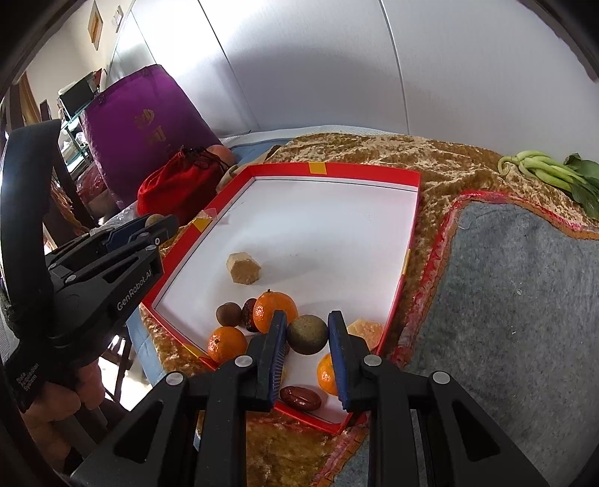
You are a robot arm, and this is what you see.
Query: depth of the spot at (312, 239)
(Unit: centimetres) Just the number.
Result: 23.9
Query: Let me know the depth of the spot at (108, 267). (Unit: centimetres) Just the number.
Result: 9.4
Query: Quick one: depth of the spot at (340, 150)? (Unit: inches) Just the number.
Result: 13.4
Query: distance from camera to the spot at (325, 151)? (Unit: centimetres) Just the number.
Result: 34.5
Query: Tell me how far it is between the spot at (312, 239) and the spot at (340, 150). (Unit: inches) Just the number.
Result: 7.5
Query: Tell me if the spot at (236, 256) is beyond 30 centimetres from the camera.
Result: no
